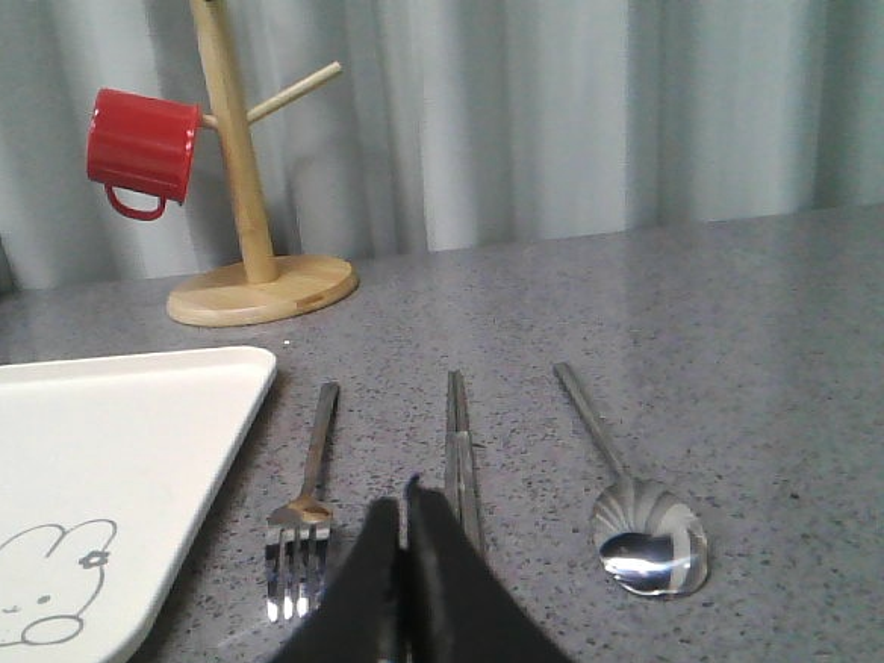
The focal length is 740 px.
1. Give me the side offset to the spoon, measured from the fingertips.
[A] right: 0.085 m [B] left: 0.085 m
[A]
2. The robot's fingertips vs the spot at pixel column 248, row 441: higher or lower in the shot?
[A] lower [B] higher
[A]
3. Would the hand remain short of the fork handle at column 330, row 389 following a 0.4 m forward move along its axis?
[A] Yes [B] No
[B]
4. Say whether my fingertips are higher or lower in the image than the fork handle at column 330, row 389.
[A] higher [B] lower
[B]
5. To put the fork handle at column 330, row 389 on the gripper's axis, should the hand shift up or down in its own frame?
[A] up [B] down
[B]
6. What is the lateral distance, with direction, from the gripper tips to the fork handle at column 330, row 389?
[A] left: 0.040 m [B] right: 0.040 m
[A]
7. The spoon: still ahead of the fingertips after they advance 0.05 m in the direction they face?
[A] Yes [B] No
[A]
